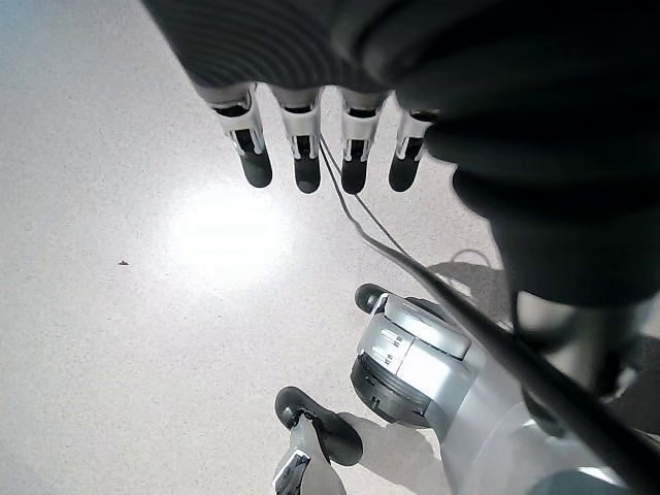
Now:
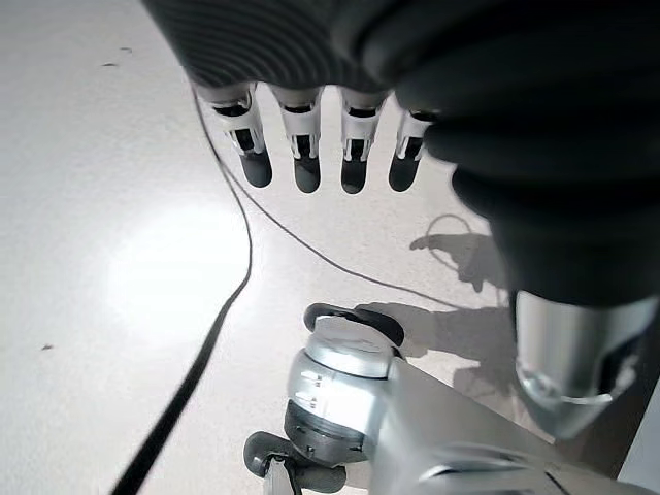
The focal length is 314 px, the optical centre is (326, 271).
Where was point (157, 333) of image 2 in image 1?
[219, 275]
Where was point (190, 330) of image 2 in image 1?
[249, 280]
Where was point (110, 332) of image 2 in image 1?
[180, 264]
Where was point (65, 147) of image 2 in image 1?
[177, 87]
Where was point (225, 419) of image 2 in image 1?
[261, 369]
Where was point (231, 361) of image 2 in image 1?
[279, 318]
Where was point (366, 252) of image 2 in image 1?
[432, 247]
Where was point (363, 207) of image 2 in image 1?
[440, 202]
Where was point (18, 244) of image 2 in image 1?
[118, 166]
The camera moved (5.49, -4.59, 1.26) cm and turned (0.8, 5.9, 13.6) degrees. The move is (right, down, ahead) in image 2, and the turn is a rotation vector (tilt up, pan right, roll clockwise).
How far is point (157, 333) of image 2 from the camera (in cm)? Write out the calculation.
Match in image 1: (219, 275)
Lens distortion: small
With the camera's turn undone = (219, 275) rotated by (-0.8, -5.9, -13.6) degrees = (186, 310)
Shift in x = 186 − 157 = 29 px
Pixels from centre = 186 − 326 = -140 px
Depth = (focal length × move right − pixels from centre × move ahead) ÷ shift = (314 × 5.49 − (-140) × 1.26) ÷ 29 = (1723.86 − (-176.4)) ÷ 29 = 1900.26 ÷ 29 = 65.5 cm
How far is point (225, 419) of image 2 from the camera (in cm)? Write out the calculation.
Match in image 1: (261, 369)
Lens distortion: small
With the camera's turn undone = (261, 369) rotated by (-0.8, -5.9, -13.6) degrees = (253, 393)
Shift in x = 253 − 225 = 28 px
Pixels from centre = 253 − 326 = -73 px
Depth = (focal length × move right − pixels from centre × move ahead) ÷ shift = (314 × 5.49 − (-73) × 1.26) ÷ 28 = (1723.86 − (-91.98)) ÷ 28 = 1815.84 ÷ 28 = 64.9 cm
